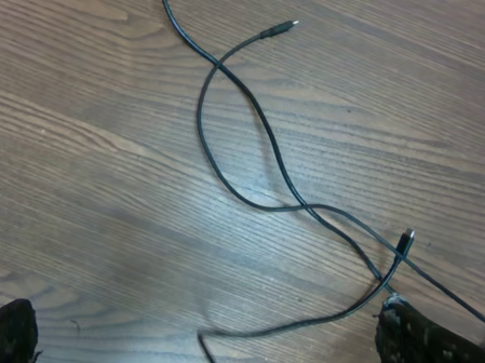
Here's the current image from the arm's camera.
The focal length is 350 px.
> For the silver-tipped plug located at (283, 26), give the up-or-down offset from the gripper's boresight in the wrist image.
[1] 7 cm down [2] 7 cm up
2
> Camera-to-silver-tipped plug located at (283, 26) range?
[1] 72 cm [2] 19 cm [3] 37 cm
3
> My fingers vs the silver-tipped plug located at (283, 26): how far apart, left to right?
[1] 8 cm left [2] 8 cm right
2
